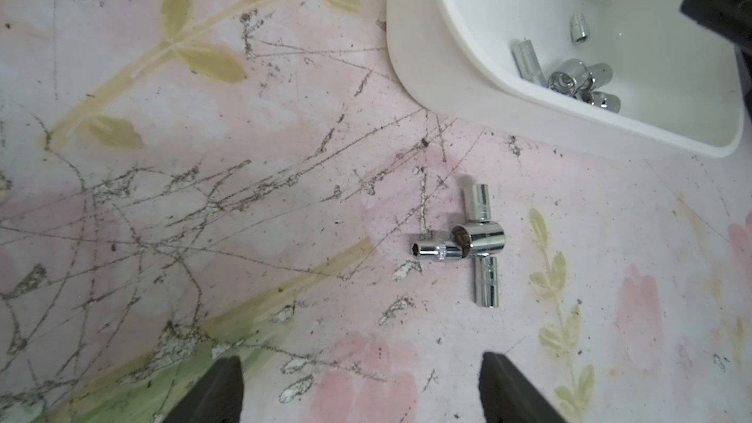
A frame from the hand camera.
Down or up — which way should the gripper shift in the frame to approach the storage box near [420, 49]?
a: up
b: down
a

In the frame, are the gripper jaws left or right of the loose sockets near [480, 243]?
a: left
b: right
a

Looking at the picture, are the fingertips to the right or to the left of the storage box near [420, 49]?
a: left
b: right
a

